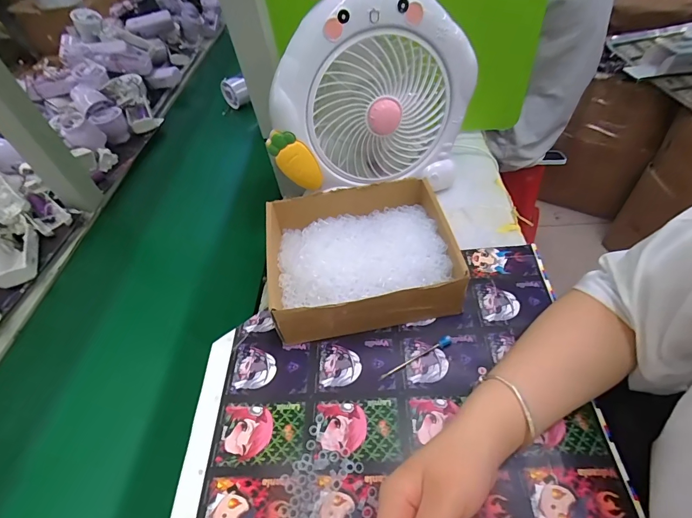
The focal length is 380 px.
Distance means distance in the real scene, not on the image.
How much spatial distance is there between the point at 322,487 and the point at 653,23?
159.4 centimetres

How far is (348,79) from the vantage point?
444 millimetres

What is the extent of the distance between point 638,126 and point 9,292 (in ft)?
5.046

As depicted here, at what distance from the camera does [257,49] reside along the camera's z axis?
0.448 m

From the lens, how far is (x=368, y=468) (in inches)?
13.50

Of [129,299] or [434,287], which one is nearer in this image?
[434,287]

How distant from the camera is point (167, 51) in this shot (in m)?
0.932

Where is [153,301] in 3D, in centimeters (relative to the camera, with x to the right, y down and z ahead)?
(-34.4, 7.6, 70.1)

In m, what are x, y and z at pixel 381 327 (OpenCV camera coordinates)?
(0.041, 0.077, 0.432)

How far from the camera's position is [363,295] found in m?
0.418

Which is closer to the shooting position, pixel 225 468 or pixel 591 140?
pixel 225 468

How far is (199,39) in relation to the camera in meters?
1.038

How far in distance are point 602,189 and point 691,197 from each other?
1.250ft

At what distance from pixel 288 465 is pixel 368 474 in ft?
0.242

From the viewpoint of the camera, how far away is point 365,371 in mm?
406

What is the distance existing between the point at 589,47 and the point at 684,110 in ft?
1.268

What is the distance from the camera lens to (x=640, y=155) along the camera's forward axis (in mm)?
1181

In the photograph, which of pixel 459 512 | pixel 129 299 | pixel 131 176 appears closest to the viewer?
pixel 459 512

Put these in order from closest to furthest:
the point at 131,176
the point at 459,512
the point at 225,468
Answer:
the point at 459,512, the point at 225,468, the point at 131,176

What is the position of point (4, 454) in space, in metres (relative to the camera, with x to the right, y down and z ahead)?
(-0.480, 0.275, 0.554)

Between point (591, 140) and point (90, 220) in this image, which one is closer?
point (90, 220)

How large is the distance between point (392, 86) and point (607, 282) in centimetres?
31.6

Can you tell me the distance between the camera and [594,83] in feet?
3.869
